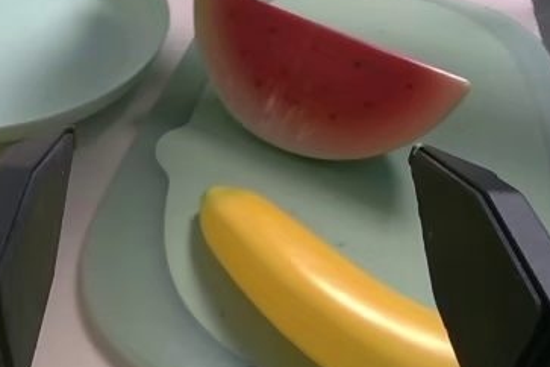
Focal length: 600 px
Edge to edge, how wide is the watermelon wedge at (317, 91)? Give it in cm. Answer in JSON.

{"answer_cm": 6.3}

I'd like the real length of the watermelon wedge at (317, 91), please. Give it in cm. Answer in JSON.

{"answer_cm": 11.4}

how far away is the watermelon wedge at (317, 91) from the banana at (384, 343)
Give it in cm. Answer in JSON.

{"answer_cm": 12.2}

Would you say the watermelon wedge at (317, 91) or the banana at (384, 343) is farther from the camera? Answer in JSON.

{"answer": "watermelon wedge"}

